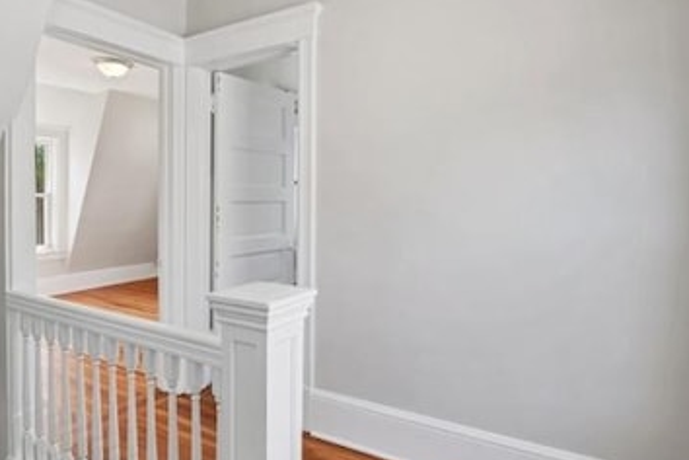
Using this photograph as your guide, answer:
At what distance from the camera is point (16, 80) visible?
6.09ft

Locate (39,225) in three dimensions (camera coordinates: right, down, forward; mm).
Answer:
(-3580, -72, 5468)

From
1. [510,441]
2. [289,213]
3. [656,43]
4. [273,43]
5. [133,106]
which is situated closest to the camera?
[656,43]

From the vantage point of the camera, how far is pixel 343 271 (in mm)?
2352

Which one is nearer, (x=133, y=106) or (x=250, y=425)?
(x=250, y=425)

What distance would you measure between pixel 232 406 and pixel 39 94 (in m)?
5.37

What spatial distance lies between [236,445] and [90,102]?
5.46 meters

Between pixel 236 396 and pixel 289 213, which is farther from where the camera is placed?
pixel 289 213

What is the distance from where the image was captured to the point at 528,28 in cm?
185

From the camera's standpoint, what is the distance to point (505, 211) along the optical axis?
195 cm

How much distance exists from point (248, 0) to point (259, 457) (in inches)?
91.6

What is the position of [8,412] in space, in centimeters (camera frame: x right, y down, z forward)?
(-149, 80, 211)

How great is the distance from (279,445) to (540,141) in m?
1.44

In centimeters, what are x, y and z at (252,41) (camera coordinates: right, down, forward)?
(-51, -103, 251)

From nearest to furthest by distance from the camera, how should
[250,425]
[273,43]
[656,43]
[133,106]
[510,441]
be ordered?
[250,425] < [656,43] < [510,441] < [273,43] < [133,106]

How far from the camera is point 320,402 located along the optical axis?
7.98ft

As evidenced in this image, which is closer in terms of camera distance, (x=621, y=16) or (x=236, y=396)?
(x=236, y=396)

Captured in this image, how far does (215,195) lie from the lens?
2.87m

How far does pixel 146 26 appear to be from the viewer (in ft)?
8.44

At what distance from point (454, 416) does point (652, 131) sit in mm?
1375

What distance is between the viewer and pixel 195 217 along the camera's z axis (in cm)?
285

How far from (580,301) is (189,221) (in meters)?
2.12

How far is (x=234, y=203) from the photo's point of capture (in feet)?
9.76
